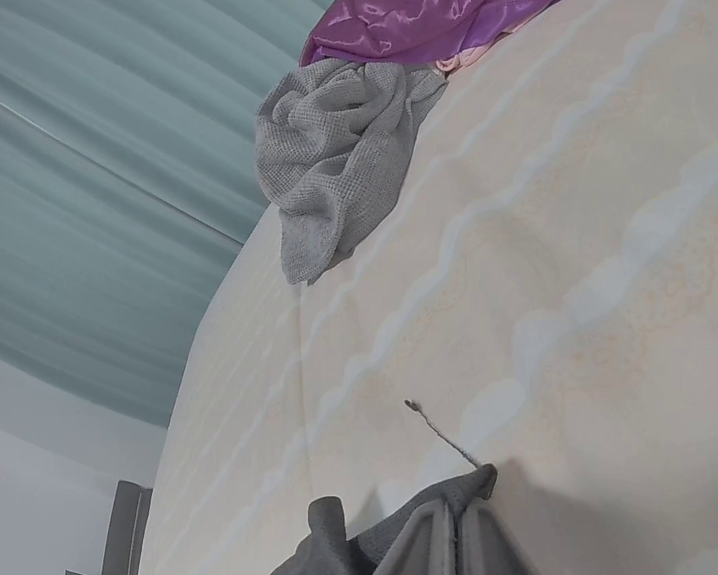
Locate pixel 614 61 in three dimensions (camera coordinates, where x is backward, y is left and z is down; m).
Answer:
(-0.125, -0.115, -0.115)

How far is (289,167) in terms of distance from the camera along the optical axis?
11.23 inches

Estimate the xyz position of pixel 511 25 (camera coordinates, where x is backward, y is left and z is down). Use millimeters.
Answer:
(-249, -118, -234)

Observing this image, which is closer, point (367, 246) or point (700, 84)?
point (700, 84)

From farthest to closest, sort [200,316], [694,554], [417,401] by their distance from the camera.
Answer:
[200,316]
[417,401]
[694,554]

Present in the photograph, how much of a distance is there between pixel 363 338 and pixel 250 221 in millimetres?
1554

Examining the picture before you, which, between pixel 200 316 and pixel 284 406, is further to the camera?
pixel 200 316

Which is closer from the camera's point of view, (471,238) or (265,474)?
(471,238)

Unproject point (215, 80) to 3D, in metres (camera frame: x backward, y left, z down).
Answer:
(-1.279, 0.588, -0.803)

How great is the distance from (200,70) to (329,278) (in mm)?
1416

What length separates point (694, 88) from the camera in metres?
0.082

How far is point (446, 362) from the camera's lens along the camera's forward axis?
0.129m

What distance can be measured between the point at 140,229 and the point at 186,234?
0.231 meters

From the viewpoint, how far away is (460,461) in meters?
0.102

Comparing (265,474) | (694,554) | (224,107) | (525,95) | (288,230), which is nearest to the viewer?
(694,554)

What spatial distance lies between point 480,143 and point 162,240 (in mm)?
1765

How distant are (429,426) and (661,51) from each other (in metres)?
0.191

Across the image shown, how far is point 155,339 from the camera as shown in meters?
1.940

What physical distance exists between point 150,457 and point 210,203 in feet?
5.782

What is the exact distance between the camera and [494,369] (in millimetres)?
108

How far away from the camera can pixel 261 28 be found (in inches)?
46.80

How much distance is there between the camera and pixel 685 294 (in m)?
0.064

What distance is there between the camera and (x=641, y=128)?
0.097 meters
